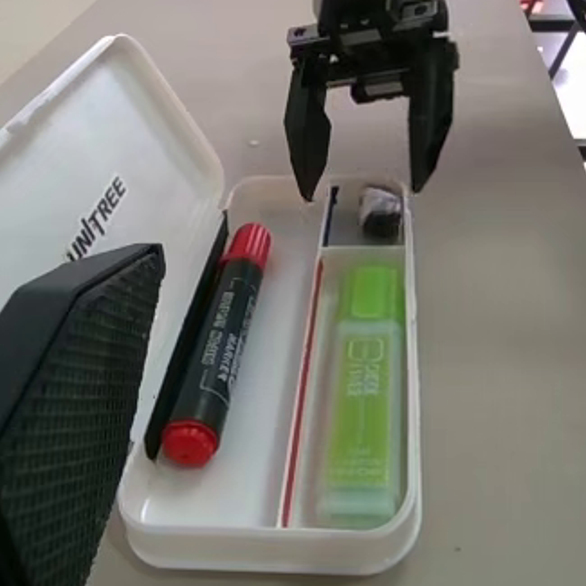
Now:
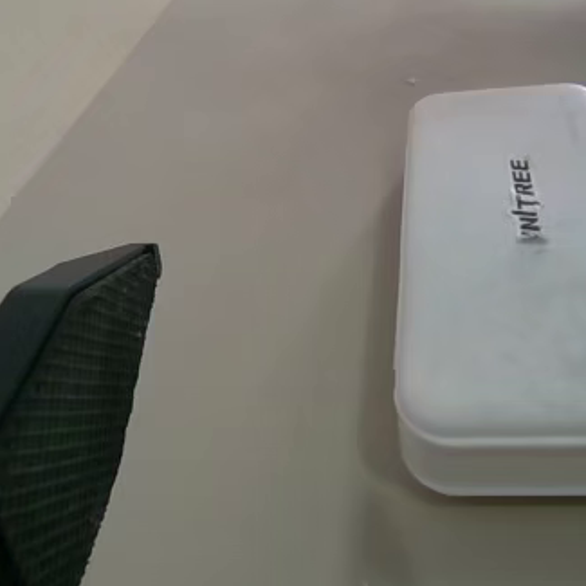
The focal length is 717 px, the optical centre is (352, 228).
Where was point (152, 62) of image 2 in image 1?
[22, 102]
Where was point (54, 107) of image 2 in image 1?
out of view
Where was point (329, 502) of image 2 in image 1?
hidden
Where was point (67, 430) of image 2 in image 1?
on the gripper
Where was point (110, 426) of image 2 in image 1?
on the gripper
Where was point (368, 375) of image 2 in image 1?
hidden
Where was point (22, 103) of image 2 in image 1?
out of view
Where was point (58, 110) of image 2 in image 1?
out of view
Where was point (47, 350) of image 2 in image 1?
on the gripper
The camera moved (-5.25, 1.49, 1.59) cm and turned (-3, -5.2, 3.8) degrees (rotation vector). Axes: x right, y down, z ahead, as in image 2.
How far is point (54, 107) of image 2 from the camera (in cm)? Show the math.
Match in image 1: out of view, so can't triangulate
Depth ~ 46.3 cm
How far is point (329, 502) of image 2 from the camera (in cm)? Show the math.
Match in image 1: hidden, so can't triangulate
Depth ~ 19.3 cm
